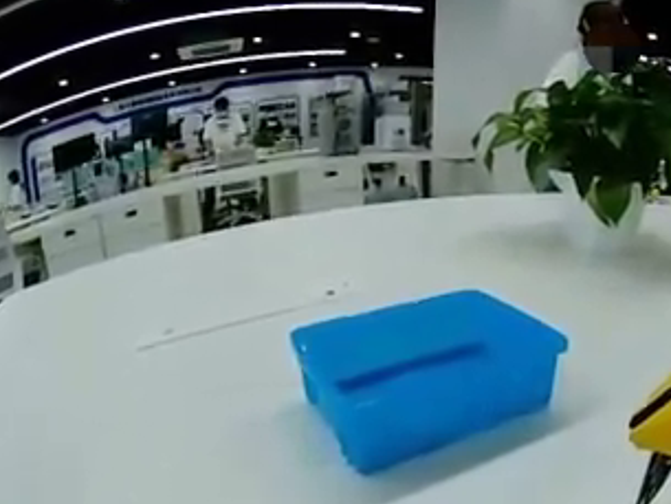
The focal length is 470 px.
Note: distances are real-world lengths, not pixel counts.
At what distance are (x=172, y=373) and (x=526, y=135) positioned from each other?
59.1 centimetres

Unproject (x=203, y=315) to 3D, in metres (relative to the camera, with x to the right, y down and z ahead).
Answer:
(-0.162, 0.069, 0.548)

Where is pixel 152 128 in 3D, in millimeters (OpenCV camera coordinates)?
(-1981, -1387, 4604)

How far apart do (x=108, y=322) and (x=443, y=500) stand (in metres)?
0.521

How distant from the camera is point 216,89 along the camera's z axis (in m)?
4.997

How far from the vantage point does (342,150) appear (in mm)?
3210

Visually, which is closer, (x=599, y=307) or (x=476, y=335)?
(x=476, y=335)

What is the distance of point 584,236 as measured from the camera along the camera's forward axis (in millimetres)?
681

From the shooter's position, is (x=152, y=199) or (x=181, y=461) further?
(x=152, y=199)

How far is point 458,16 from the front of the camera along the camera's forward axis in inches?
119.95

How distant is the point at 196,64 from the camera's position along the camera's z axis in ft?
15.478

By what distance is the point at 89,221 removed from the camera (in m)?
2.300

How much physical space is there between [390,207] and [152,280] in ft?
1.815

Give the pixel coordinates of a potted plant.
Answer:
(612,139)

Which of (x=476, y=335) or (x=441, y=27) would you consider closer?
(x=476, y=335)

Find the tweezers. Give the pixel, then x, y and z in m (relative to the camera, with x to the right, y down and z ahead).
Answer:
(650, 498), at (0.160, 0.123, 0.174)

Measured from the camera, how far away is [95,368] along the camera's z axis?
1.490 feet

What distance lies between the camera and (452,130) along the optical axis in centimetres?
328.6

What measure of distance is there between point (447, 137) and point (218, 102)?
285.4 centimetres
